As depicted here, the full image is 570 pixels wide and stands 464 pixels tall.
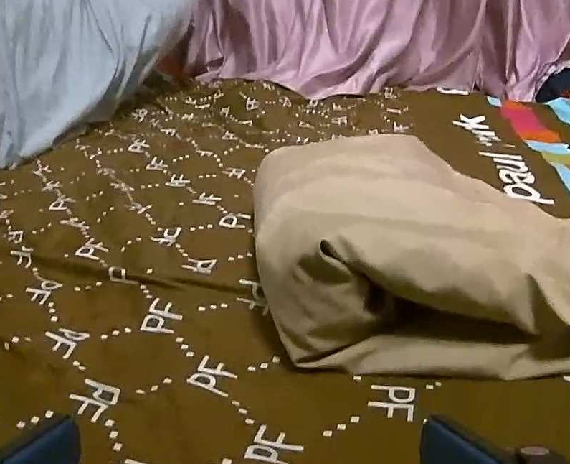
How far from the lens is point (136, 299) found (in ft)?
1.25

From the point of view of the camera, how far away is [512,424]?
264 mm

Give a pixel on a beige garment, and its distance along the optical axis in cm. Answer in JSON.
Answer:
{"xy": [432, 252], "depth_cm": 27.5}

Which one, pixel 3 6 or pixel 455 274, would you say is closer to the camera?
pixel 455 274

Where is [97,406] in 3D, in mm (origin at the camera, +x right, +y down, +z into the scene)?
(-104, 95, 269)

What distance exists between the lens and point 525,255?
30.3 centimetres

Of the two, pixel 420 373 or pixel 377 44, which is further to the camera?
pixel 377 44

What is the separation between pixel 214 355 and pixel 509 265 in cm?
18.7

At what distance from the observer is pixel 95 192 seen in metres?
0.59

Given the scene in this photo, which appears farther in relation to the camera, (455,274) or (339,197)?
(339,197)

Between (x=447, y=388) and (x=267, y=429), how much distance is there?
0.11 m

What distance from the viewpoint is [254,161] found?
700mm

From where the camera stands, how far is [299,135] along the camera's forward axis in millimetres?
811

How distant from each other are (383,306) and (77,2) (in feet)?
2.63

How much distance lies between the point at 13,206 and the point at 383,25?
0.91 m

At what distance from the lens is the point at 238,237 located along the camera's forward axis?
1.605 feet

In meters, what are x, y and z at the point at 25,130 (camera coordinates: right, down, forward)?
(-0.378, -0.158, 0.710)

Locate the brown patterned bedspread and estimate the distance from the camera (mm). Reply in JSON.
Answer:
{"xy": [45, 281], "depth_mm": 397}

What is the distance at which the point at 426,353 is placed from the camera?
0.31 m
